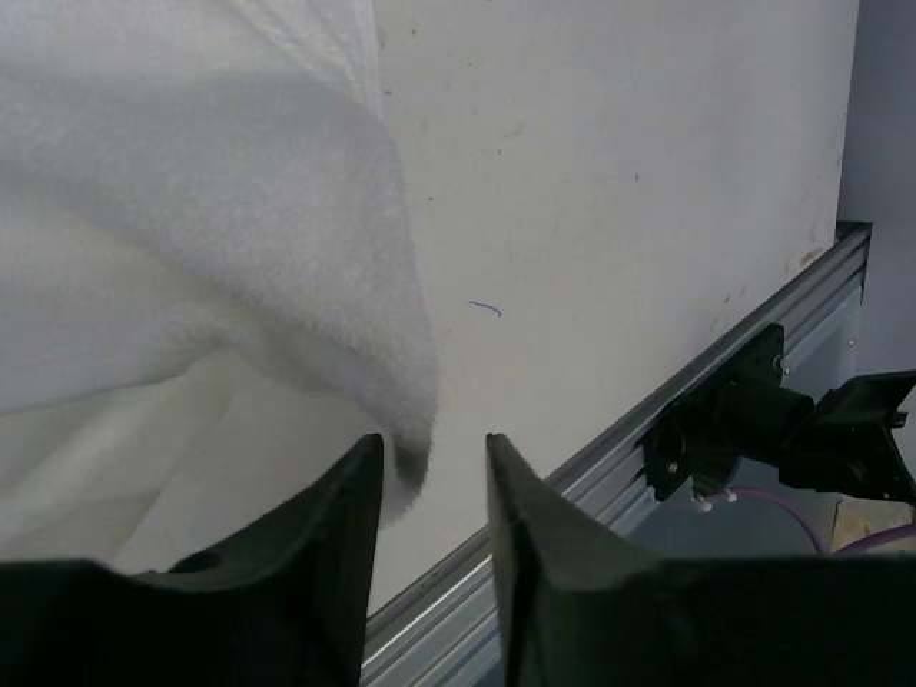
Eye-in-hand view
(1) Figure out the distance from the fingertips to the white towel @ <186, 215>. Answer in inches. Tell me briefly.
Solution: Distance is 4.5 inches.
